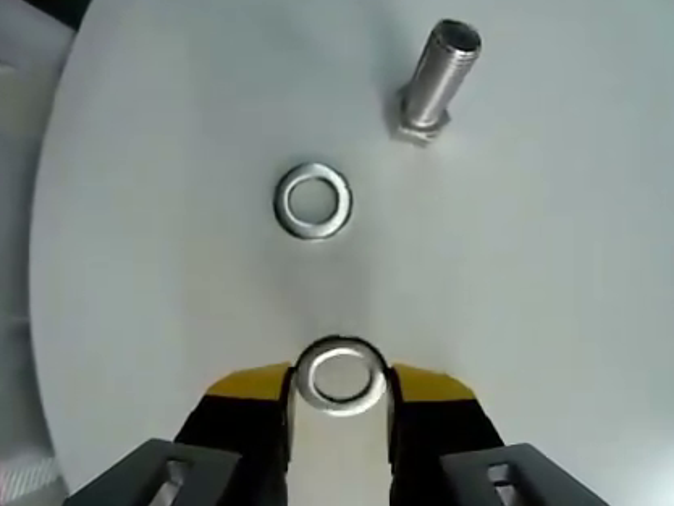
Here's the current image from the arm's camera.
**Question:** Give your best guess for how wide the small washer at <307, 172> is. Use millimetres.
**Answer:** Approx. 35 millimeters.

